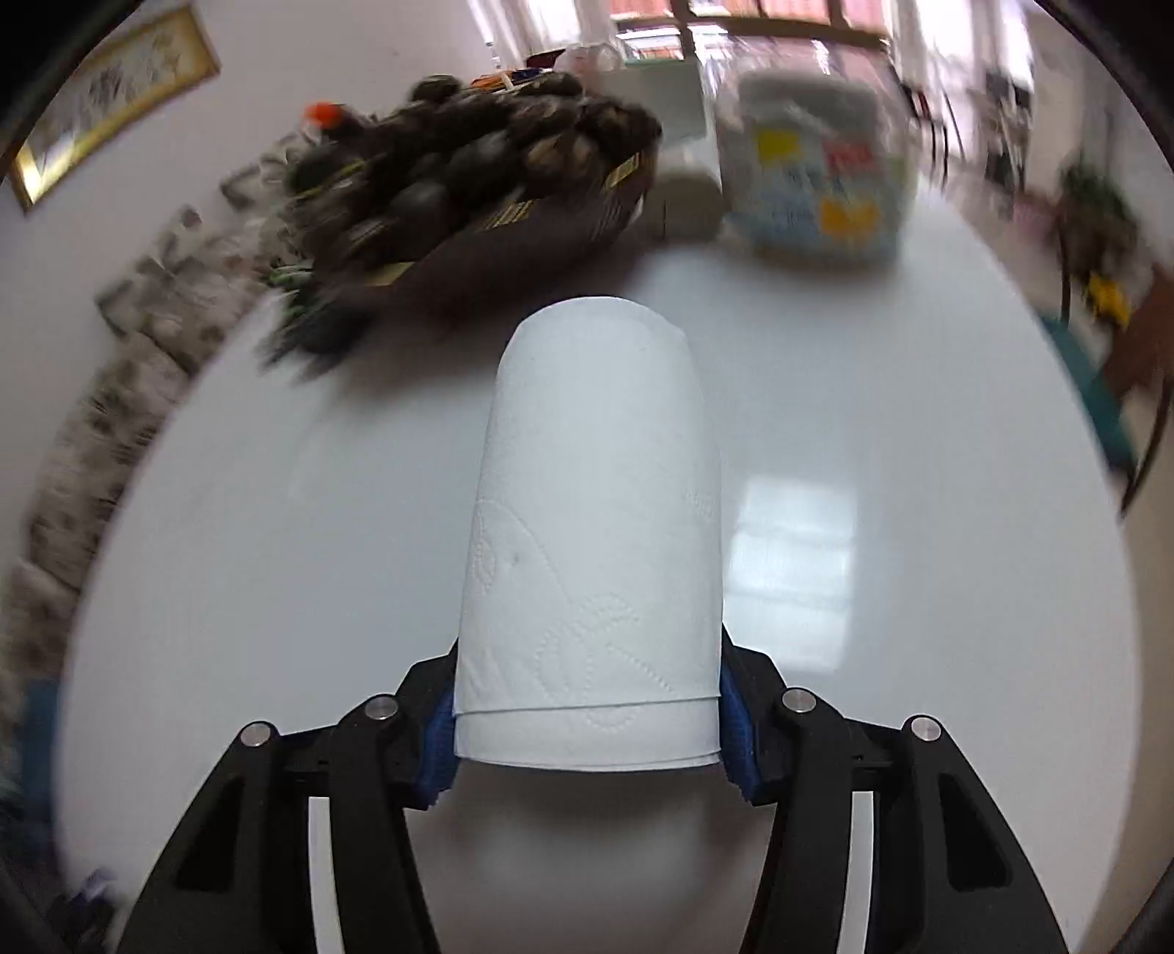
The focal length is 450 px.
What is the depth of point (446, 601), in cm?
15.9
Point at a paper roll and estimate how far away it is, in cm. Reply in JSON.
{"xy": [588, 657], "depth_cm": 7.7}
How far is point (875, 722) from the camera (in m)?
0.107
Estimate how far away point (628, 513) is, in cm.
9.2
